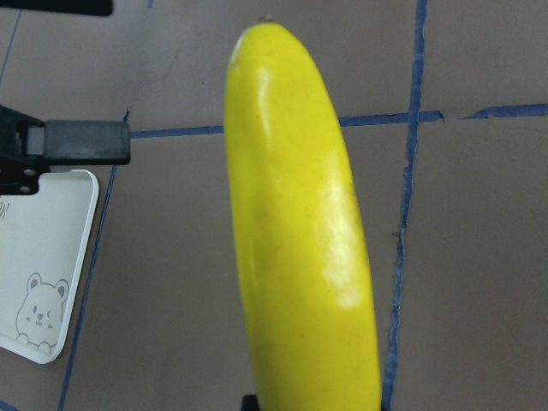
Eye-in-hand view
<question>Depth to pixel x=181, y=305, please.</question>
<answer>From the viewpoint of this photo, pixel x=181, y=305 is 0.451 meters away.</answer>
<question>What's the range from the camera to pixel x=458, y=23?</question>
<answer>Seen from the camera, pixel x=458, y=23 lies at a depth of 0.365 meters.</answer>
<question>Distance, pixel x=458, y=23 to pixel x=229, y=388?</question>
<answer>The straight-line distance between pixel x=458, y=23 and pixel x=229, y=388 is 0.417 meters.</answer>
